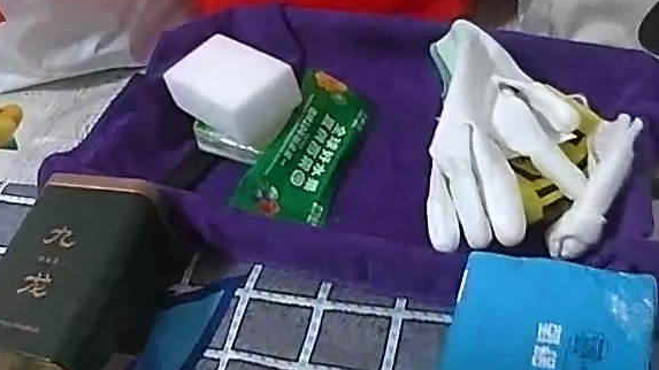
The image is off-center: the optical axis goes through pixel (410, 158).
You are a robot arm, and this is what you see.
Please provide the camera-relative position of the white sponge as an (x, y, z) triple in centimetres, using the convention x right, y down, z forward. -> -11.9, -5.1, 41.4
